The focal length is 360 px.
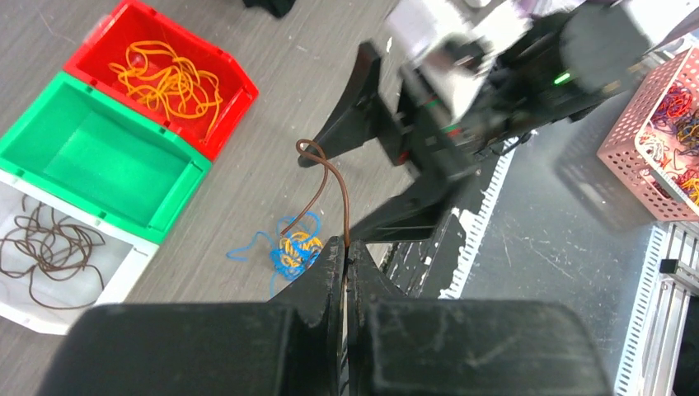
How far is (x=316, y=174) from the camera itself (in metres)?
0.532

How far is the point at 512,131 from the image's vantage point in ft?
0.929

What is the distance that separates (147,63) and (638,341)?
3.060ft

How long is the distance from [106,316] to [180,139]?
1.411 ft

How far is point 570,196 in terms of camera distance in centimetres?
65.2

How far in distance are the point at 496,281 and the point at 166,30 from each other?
0.600m

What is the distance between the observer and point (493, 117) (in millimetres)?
267

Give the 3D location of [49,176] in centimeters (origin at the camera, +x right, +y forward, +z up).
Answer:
(-36.5, 42.9, 2.9)

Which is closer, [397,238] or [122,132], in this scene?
[397,238]

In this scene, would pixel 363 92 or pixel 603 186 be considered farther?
pixel 603 186

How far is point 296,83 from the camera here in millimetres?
545

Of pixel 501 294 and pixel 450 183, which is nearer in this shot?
pixel 450 183

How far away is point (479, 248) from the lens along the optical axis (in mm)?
584

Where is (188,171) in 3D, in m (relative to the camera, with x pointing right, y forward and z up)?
(-0.201, 0.443, 0.036)

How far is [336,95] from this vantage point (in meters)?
0.561

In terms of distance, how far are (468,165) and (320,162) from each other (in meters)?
0.143

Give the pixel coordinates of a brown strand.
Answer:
(326, 177)

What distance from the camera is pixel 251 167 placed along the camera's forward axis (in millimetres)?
508
